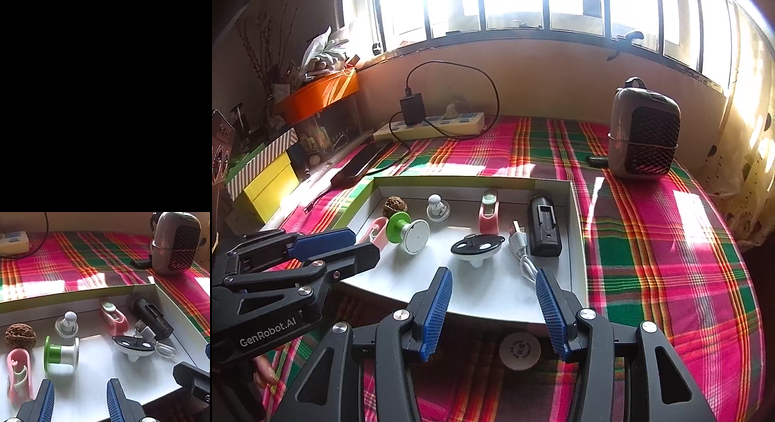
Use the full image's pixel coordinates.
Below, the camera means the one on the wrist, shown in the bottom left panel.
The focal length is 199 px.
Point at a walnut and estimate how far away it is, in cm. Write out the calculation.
Location: (20, 335)
Endpoints: (5, 335), (36, 339)
Span in pixels = √((36 - 5)² + (339 - 335)²) = 31 px
True span ≈ 3.2 cm
Depth = focal length · true span / span in pixels = 199 · 3.2 / 31 = 20.5 cm
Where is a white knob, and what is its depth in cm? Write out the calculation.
Location: (66, 325)
Endpoints: (55, 327), (77, 323)
Span in pixels = √((77 - 55)² + (327 - 323)²) = 22 px
True span ≈ 2.5 cm
Depth = focal length · true span / span in pixels = 199 · 2.5 / 22 = 22.6 cm
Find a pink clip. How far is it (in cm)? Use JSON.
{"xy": [19, 373], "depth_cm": 17.6}
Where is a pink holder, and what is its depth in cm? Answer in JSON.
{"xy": [113, 316], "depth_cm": 23.3}
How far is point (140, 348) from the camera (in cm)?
19.3
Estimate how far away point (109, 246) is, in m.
0.438
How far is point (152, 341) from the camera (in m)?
0.223
